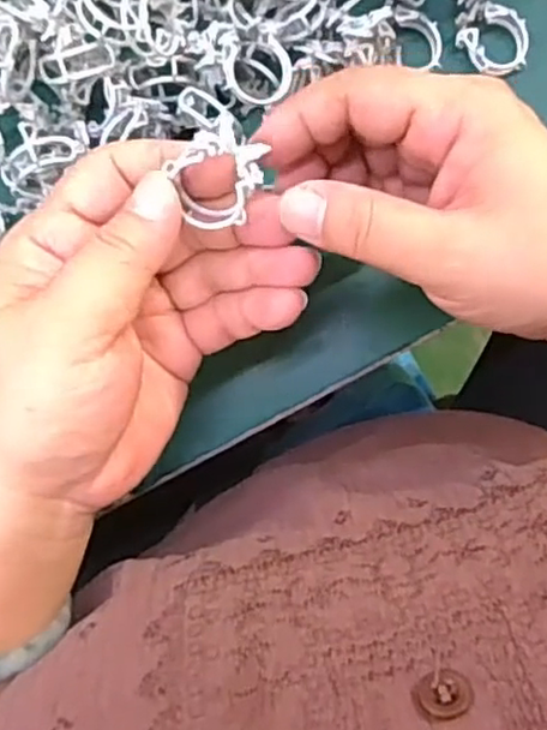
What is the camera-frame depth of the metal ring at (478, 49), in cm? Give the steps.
Edge pixels: (478, 13), (526, 61)
Real size across the line of sight: about 2.8 cm
Apparent size = sqrt((526 - 478)^2 + (61 - 13)^2) = 68 px
Focal length: about 760 px
Distance = focal length * real size / apparent size = 760 * 2.8 / 68 = 31.3 cm
